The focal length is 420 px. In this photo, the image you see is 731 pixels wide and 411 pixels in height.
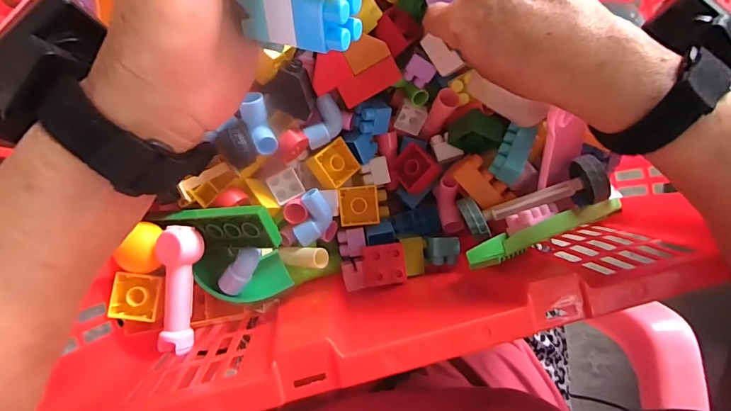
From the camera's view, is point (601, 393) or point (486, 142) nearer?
point (486, 142)

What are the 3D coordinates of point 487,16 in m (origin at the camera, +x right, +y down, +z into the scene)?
(0.070, -0.108, 0.238)

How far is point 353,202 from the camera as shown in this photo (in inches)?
13.63

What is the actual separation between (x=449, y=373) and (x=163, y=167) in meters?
0.313

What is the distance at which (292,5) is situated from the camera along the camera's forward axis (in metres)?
0.178

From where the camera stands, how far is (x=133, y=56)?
0.155 m

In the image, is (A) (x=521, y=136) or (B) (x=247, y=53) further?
(A) (x=521, y=136)

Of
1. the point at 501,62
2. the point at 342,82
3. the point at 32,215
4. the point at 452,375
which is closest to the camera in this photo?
the point at 32,215

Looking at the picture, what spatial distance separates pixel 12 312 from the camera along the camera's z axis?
174 millimetres

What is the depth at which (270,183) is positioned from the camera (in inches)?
13.44

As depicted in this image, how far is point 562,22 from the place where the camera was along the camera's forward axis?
0.223 m

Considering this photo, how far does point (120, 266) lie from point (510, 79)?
0.289 metres

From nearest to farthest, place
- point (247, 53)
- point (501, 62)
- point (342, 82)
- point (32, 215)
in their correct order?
point (32, 215)
point (247, 53)
point (501, 62)
point (342, 82)

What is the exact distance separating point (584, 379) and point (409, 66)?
925 mm

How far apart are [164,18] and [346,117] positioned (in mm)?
201

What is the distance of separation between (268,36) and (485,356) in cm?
35.0

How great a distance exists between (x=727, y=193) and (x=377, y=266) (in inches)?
8.56

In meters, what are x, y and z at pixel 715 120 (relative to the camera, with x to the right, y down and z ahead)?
(0.175, -0.043, 0.207)

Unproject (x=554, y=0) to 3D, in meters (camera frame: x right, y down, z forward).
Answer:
(0.104, -0.113, 0.228)

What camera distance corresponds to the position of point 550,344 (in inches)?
18.11

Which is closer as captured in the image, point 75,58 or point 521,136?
point 75,58

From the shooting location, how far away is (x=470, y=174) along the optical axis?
338 mm

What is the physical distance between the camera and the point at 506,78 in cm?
24.6
